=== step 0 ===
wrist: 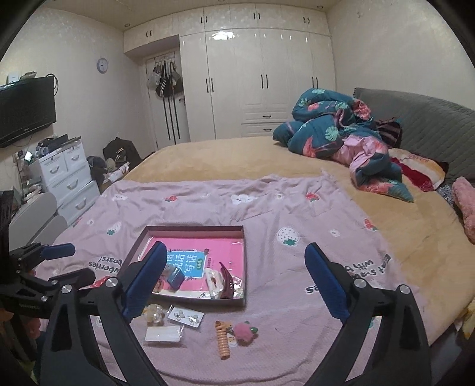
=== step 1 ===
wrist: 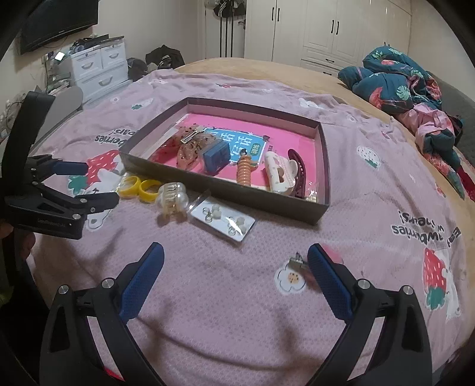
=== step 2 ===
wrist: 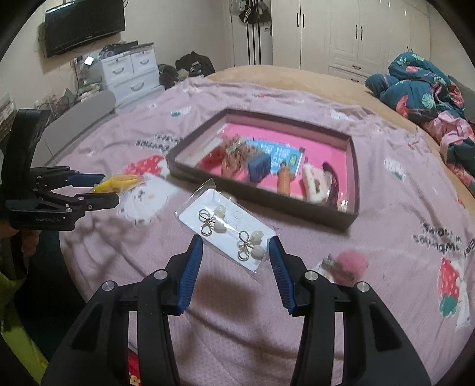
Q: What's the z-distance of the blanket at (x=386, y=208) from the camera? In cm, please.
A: 22.1
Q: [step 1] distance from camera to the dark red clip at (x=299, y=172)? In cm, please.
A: 22.3
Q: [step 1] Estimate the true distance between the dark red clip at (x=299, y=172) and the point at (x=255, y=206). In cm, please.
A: 7.3
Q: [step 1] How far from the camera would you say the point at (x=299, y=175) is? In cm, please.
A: 22.1
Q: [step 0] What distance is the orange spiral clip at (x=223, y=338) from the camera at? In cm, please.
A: 24.7
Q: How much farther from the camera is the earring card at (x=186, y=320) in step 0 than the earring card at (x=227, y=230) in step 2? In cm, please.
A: 16.3
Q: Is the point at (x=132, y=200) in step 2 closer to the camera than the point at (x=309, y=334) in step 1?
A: Nope.
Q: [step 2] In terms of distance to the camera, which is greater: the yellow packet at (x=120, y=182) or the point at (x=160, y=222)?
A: point at (x=160, y=222)
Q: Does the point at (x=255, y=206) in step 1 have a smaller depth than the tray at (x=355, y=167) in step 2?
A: Yep.
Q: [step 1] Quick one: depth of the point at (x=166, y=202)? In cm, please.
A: 18.2
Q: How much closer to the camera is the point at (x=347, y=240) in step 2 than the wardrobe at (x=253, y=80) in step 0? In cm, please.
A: 205.2
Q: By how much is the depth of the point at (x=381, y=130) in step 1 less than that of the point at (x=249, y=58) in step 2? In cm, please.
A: 217.3
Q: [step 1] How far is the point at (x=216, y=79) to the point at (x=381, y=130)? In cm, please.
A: 60.2
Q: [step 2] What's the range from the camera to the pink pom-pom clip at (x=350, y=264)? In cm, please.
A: 15.4
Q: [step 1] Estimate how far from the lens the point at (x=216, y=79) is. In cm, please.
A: 58.0
